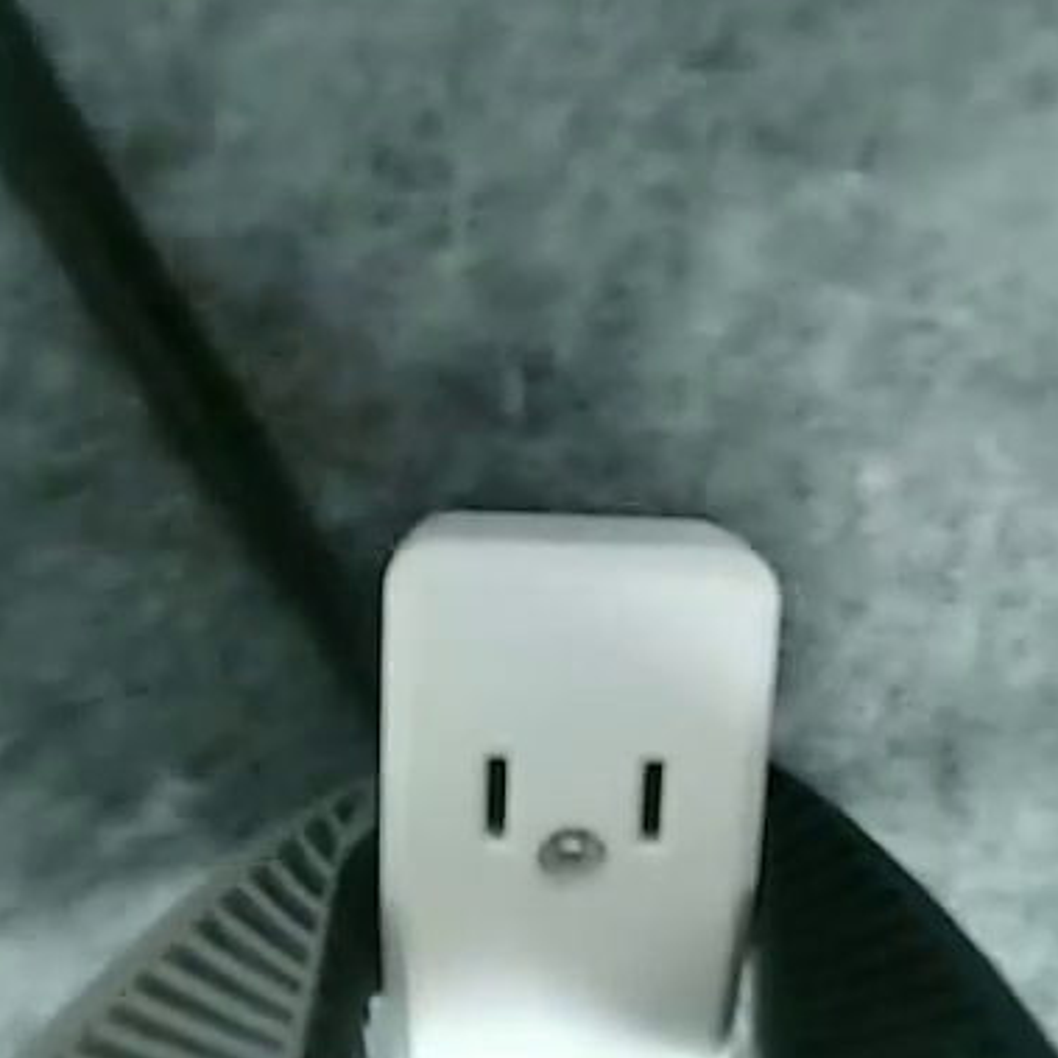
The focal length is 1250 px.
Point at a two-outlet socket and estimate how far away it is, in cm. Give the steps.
Position in the image: (582, 662)
Edges: (384, 820), (761, 830)
Span in pixels = sqrt((761 - 384)^2 + (830 - 820)^2) = 377 px
Actual span ≈ 3.2 cm
Distance = focal length * actual span / span in pixels = 1250 * 3.2 / 377 = 10.6 cm
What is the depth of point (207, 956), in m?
0.10
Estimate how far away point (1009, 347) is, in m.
0.12
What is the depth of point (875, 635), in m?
0.13
